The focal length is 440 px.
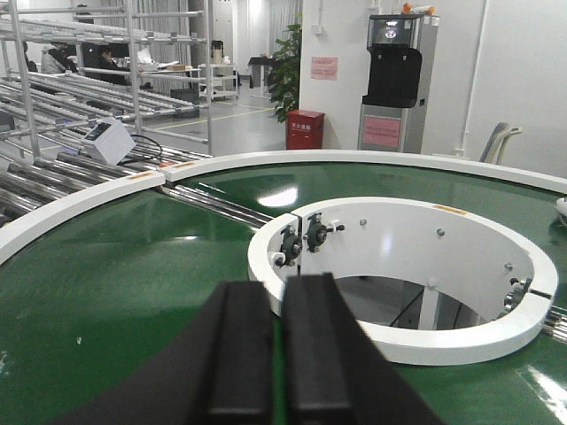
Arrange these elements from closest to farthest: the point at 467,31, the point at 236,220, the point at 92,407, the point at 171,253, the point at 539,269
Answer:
the point at 92,407, the point at 539,269, the point at 171,253, the point at 236,220, the point at 467,31

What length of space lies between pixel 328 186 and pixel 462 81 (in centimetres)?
254.9

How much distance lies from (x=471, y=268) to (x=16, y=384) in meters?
0.950

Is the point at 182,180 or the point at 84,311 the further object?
the point at 182,180

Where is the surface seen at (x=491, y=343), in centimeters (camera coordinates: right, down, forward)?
(31.1, 21.7, 63.7)

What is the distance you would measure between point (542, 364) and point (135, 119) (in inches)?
80.38

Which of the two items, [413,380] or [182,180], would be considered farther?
[182,180]

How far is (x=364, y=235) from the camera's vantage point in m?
1.189

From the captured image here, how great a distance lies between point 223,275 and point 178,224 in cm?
28.1

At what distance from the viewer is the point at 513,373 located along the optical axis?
24.72 inches

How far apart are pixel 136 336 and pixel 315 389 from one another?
678 millimetres

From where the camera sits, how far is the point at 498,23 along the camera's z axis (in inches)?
125.77

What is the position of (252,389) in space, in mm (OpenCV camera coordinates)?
(-4, 37, 83)

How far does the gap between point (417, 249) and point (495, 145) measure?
1035mm

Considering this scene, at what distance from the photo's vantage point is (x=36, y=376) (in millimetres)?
602

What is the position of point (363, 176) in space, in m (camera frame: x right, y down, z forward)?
(0.303, -0.060, 1.498)

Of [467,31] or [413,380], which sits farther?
[467,31]

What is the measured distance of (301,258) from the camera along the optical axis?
3.633 feet

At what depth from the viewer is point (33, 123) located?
181.3 centimetres

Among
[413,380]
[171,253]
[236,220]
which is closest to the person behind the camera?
[413,380]

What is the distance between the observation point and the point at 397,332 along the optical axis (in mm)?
649

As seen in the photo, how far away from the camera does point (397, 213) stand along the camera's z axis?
1.174 metres

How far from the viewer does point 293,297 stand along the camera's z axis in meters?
0.104
